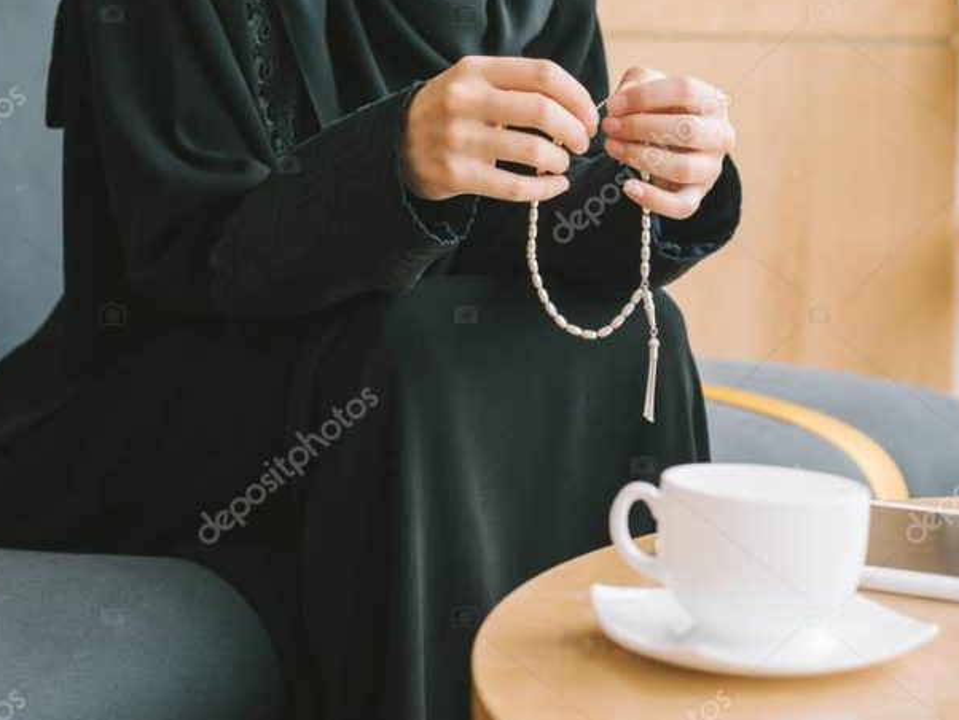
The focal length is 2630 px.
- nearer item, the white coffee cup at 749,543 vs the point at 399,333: The white coffee cup at 749,543
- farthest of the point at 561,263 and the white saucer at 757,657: The point at 561,263
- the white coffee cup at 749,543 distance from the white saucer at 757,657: 5 cm
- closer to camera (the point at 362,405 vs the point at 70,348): The point at 362,405
